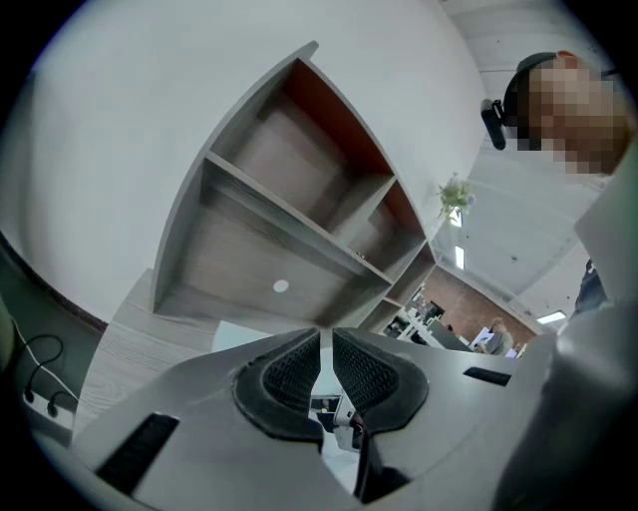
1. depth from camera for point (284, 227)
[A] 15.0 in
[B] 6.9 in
A
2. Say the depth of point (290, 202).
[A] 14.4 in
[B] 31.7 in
A
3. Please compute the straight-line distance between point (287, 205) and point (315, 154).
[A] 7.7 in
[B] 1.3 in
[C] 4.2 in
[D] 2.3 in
A
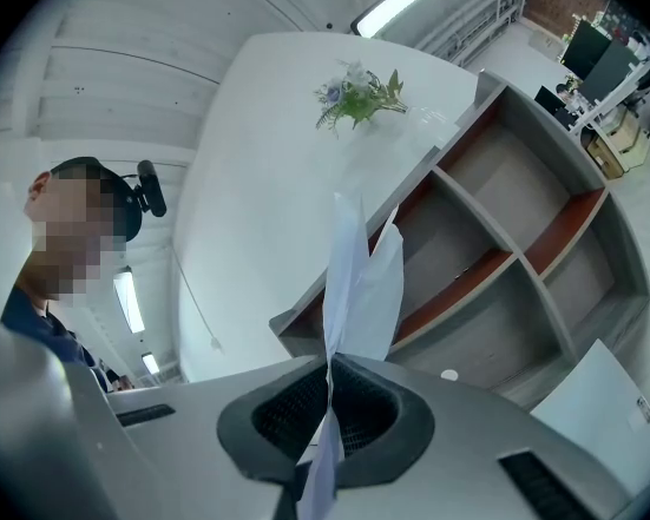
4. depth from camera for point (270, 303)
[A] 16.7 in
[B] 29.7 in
B
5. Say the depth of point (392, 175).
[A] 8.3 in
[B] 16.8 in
B
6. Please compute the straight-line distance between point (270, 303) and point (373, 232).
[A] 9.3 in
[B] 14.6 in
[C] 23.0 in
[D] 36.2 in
C
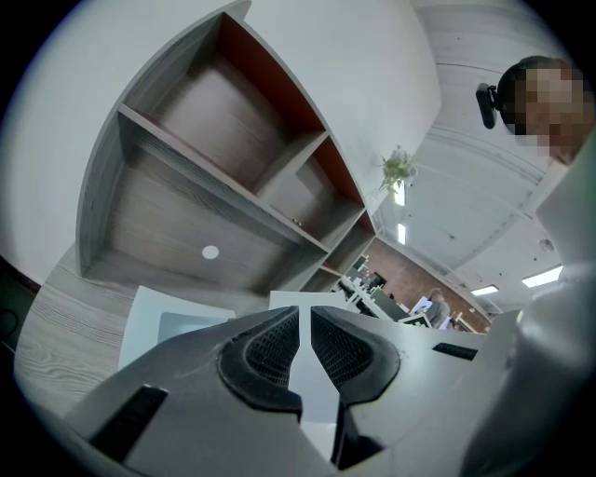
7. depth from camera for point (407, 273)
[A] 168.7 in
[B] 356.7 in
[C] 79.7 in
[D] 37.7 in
A
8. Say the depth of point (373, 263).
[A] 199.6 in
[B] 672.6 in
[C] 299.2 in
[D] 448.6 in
A
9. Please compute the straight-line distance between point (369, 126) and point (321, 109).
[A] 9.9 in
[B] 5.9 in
A
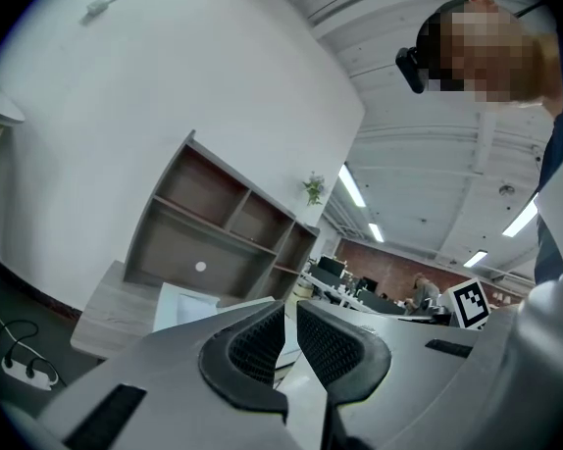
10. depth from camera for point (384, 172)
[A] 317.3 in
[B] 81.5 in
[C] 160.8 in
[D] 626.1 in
B
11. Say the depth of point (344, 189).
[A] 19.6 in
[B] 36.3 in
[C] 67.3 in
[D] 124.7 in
D
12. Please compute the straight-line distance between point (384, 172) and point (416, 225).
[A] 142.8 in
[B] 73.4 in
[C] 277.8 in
B
